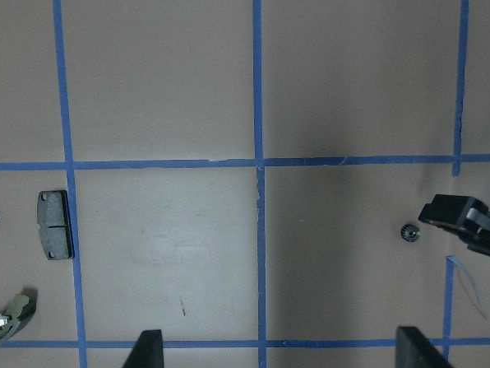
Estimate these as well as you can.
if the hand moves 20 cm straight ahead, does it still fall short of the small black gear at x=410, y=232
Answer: Yes
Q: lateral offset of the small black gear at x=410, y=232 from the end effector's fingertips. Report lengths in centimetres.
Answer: 18.9 right
